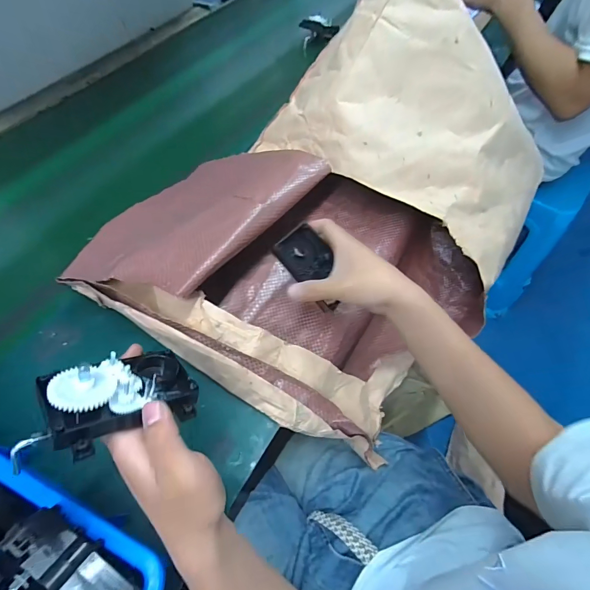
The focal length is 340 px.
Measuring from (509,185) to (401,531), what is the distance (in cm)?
53.4

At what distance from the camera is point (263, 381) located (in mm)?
408

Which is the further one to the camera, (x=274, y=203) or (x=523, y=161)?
(x=523, y=161)

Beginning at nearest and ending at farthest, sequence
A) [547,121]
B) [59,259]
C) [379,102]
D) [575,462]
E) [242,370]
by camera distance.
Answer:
[575,462] < [242,370] < [379,102] < [59,259] < [547,121]

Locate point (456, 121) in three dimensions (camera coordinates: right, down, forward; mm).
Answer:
(237, -256, 507)

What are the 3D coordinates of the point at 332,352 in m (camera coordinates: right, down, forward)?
(0.050, 0.077, 0.460)

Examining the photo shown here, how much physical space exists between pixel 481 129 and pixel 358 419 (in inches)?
17.97

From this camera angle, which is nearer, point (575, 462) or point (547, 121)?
point (575, 462)

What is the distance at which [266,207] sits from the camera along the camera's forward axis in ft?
1.499

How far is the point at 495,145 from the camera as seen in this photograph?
0.529m

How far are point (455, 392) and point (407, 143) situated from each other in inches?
13.98

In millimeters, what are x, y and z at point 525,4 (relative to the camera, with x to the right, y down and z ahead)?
(459, -579, 688)

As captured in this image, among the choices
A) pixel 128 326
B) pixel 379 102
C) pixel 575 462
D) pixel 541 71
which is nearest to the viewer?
pixel 575 462

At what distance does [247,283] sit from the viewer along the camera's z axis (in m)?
0.499

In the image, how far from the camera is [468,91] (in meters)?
0.505

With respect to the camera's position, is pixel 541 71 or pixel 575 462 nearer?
pixel 575 462

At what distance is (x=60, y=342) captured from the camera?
1.488 feet

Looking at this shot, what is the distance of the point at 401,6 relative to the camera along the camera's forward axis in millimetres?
477

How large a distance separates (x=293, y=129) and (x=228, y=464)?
0.493m

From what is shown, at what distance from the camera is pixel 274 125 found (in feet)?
1.879

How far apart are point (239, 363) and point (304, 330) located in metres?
0.106

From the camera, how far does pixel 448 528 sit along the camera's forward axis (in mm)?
415

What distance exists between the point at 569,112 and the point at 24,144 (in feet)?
3.684
